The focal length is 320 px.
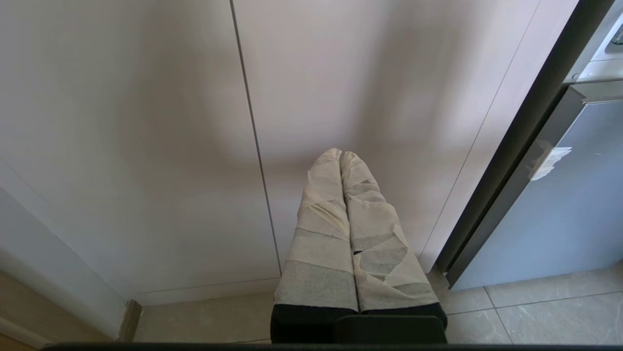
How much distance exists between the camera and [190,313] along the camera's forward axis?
1.05 metres

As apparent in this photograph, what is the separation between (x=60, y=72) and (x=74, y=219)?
0.36 m

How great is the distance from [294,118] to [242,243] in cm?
42.3

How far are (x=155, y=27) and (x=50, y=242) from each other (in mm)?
550

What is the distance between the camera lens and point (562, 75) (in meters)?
0.57

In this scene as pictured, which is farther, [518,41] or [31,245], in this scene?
[31,245]

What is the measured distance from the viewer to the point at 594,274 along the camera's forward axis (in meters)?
1.14

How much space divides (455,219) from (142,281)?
2.998ft

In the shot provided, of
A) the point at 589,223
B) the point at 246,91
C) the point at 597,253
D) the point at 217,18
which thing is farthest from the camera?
the point at 597,253

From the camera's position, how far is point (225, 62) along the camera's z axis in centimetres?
48.3

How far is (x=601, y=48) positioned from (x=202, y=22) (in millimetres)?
649

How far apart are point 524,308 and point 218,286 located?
1.02 m

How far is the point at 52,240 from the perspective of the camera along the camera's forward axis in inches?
27.40

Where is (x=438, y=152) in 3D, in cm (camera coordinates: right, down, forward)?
(28.6, -5.3, 69.6)

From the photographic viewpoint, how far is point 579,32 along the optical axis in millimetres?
529

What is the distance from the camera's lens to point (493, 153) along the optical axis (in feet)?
2.38

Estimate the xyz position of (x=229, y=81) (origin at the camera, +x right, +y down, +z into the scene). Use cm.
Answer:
(-12.3, -15.1, 50.6)

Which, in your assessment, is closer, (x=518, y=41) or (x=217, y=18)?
(x=217, y=18)

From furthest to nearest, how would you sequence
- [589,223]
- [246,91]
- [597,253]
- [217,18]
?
[597,253] > [589,223] > [246,91] > [217,18]

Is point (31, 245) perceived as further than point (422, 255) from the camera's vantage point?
No

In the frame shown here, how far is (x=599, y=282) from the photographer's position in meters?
1.12

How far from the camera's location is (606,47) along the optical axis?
1.778ft

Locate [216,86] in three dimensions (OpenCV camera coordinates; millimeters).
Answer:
(-145, -145, 510)
